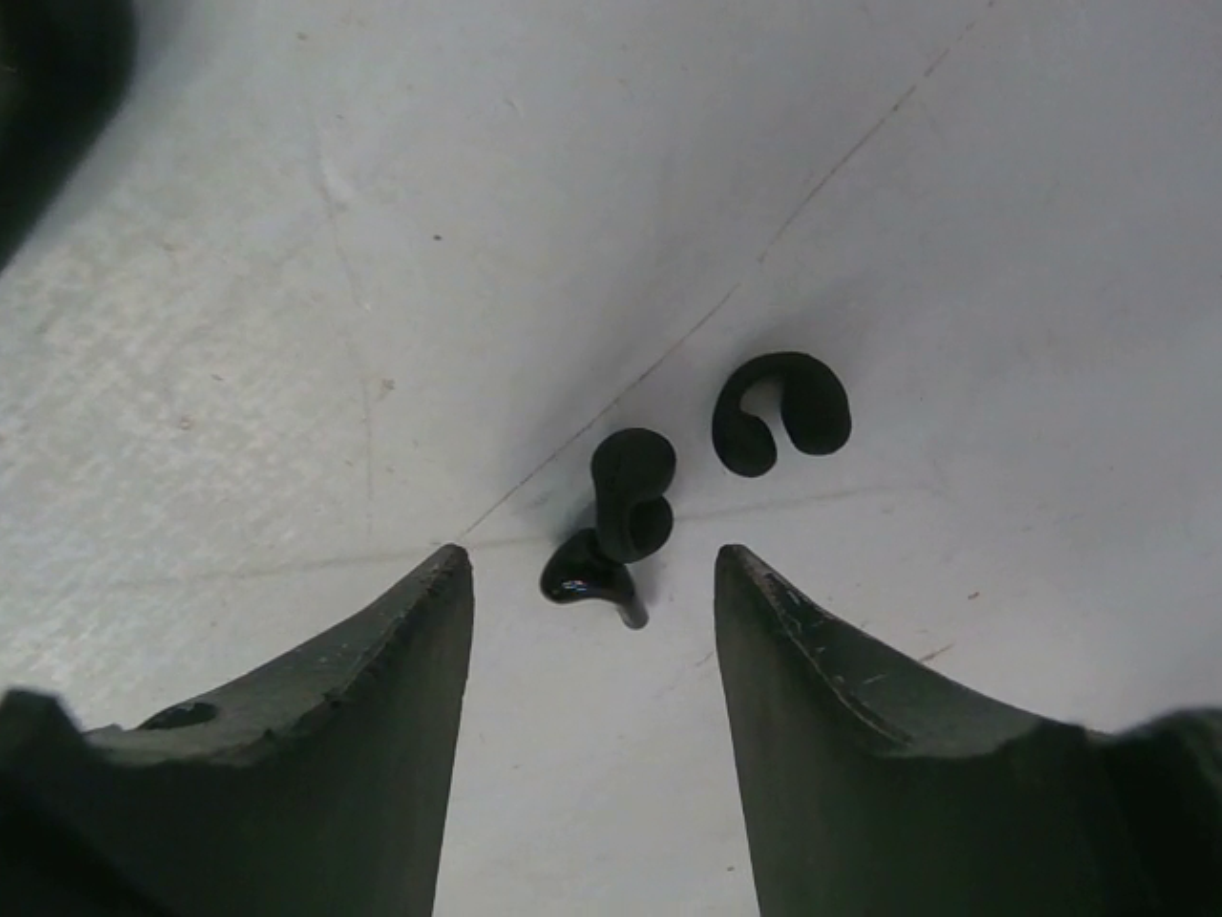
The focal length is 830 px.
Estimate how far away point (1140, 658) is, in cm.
22.4
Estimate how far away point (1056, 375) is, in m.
0.173
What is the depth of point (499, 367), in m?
0.153
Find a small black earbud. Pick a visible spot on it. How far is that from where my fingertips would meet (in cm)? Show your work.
Where the fingertips would meet: at (588, 559), depth ≈ 14.9 cm
Small black earbud: at (814, 405), depth ≈ 15.6 cm
Ahead = object depth - fingertip depth = 15.6 - 14.9 = 0.7 cm
Right of the fingertips ≈ 4.3 cm
Down from the fingertips ≈ -2.8 cm
Distance = √(ahead² + right² + down²) = √(0.7² + 4.3² + (-2.8)²) = 5.2 cm
